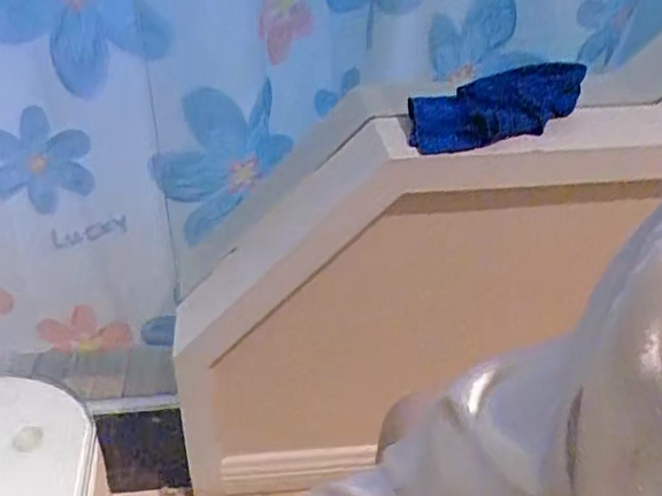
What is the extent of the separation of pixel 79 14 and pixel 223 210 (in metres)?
0.419

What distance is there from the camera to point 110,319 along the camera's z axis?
1.147 meters

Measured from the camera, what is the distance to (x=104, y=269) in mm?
1092

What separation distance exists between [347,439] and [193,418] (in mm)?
267

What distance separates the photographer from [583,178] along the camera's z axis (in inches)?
30.72

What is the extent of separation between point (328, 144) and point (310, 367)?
1.185 ft

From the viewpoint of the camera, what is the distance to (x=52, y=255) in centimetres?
105.8

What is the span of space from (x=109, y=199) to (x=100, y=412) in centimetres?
45.5

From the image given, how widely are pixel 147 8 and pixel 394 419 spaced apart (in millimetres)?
503

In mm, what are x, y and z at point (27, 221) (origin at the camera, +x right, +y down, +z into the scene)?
(-479, -43, 1018)

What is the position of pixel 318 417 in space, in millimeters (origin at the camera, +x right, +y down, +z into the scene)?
(-20, 278, 1083)

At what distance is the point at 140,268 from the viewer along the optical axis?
43.90 inches

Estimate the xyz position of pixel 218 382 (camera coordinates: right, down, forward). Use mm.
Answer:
(-170, 205, 995)

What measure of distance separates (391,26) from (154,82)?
423mm

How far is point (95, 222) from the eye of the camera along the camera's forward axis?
1.038m

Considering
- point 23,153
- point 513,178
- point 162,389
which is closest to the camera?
point 513,178

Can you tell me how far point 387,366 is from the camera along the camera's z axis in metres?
1.065

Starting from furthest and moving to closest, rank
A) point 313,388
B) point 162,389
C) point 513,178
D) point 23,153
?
point 162,389
point 313,388
point 23,153
point 513,178

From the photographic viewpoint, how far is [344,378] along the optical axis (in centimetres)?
105.6

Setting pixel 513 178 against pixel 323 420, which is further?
pixel 323 420

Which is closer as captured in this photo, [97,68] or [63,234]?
[97,68]

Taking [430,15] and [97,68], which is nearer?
[97,68]

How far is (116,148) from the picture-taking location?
0.948m
